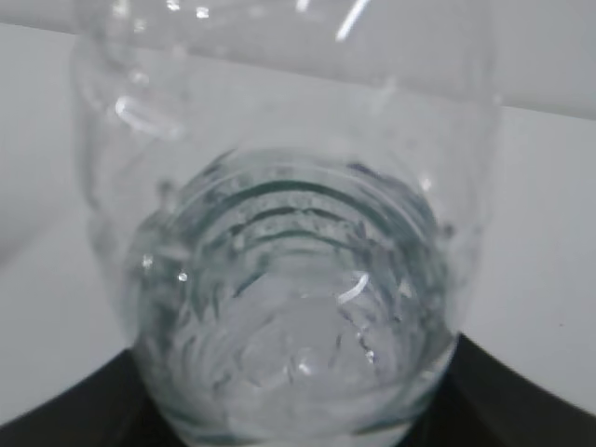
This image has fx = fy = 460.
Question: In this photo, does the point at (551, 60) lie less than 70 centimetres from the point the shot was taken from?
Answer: yes

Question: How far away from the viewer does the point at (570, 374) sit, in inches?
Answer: around 9 inches

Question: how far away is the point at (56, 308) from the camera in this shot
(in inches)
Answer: around 10 inches

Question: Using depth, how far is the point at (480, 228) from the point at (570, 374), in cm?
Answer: around 11 centimetres

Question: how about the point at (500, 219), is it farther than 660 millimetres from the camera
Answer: no

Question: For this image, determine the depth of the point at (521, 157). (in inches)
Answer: around 15 inches

